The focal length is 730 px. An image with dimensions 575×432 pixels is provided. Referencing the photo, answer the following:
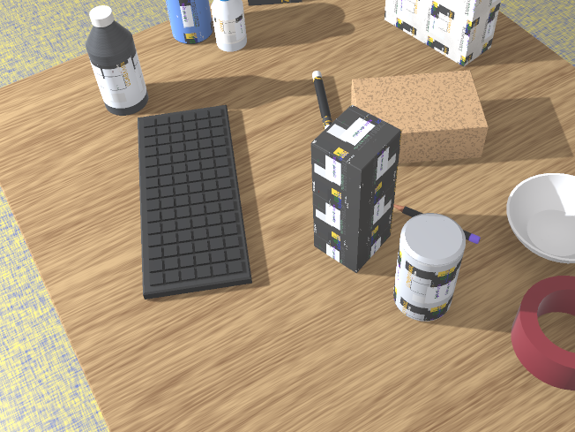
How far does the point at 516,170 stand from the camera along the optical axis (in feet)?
3.153

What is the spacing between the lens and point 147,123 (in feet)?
3.359

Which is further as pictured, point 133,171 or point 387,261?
point 133,171

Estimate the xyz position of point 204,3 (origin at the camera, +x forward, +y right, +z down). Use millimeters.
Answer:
(1104, -127, -325)

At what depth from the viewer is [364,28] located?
45.39 inches

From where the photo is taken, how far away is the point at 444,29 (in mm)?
1072

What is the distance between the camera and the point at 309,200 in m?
0.947

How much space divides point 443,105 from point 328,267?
0.268m

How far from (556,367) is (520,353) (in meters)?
0.047

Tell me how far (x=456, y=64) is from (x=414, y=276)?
45.2 centimetres

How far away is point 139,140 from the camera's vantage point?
100.8cm

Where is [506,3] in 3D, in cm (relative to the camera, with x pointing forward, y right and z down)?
(219.1, 65.6, -63.7)

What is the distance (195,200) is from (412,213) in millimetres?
276

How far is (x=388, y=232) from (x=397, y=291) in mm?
97

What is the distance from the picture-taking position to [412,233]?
29.81 inches

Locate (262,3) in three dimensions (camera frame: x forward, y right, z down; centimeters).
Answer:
(120.2, -4.2, -35.2)

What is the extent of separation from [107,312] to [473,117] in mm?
518

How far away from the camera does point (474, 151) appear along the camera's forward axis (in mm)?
966

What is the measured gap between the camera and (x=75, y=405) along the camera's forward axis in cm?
147.2
